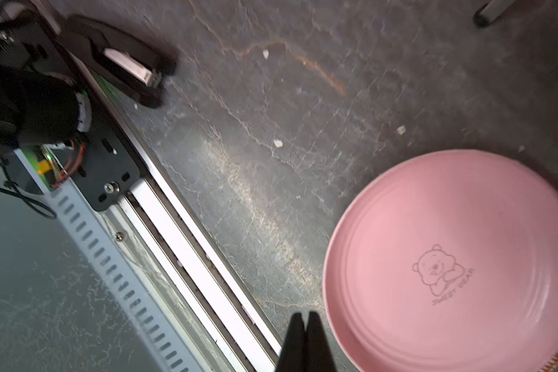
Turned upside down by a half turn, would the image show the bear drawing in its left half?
yes

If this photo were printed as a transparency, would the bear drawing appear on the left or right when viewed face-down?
left

